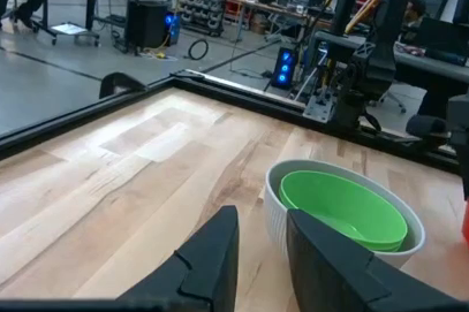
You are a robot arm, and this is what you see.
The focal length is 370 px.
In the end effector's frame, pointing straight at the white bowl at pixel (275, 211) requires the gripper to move down.
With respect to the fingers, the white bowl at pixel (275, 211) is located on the right.
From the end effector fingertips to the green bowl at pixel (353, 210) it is 32.6 cm.
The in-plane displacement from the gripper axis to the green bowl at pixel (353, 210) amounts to 12.4 cm to the right and 13.6 cm down.
